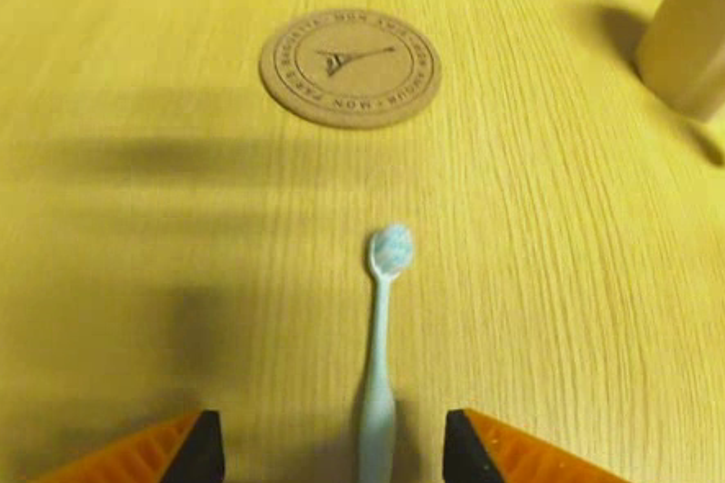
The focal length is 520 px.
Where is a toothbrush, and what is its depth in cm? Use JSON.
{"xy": [395, 241], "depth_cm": 19.4}
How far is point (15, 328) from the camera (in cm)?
16.8
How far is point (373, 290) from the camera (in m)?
0.187
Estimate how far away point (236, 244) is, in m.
0.195
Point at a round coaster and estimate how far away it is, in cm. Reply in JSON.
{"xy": [351, 69], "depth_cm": 25.1}
